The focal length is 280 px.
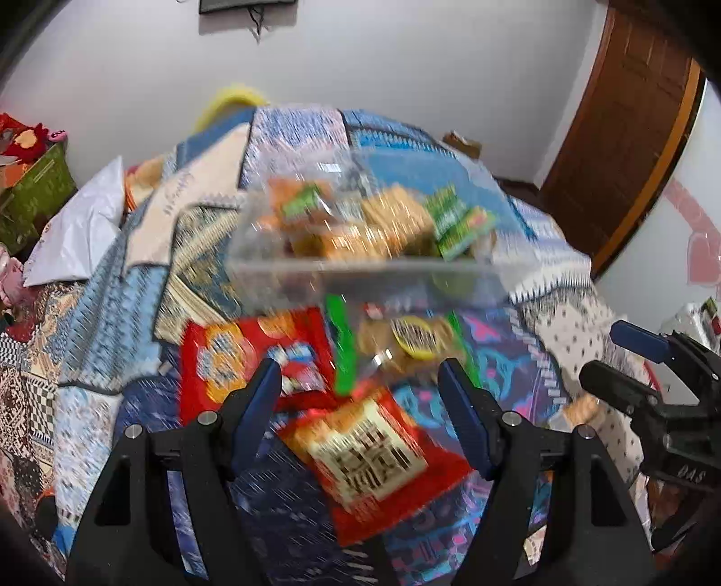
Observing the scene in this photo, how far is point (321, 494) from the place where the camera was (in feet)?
0.45

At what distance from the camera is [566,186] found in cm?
150.6

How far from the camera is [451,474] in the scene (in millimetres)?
120

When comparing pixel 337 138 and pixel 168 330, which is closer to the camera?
pixel 168 330

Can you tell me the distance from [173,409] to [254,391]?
0.14 metres

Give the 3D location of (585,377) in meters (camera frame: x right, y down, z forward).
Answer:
(0.117, 0.045, 0.104)

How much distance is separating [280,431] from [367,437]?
61mm

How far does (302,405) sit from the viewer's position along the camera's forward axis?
0.540 ft

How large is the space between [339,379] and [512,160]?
6.719ft

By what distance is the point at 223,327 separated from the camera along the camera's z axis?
0.19m

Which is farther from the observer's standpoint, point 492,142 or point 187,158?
point 492,142

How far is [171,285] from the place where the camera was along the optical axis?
241 mm

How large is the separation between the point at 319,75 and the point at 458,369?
4.297 feet

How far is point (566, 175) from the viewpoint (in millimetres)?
1478

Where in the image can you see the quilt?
[113,293]

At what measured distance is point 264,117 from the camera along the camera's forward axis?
15.82 inches

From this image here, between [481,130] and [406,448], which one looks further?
[481,130]

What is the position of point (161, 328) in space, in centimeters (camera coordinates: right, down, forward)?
(-18.0, 3.4, 20.2)
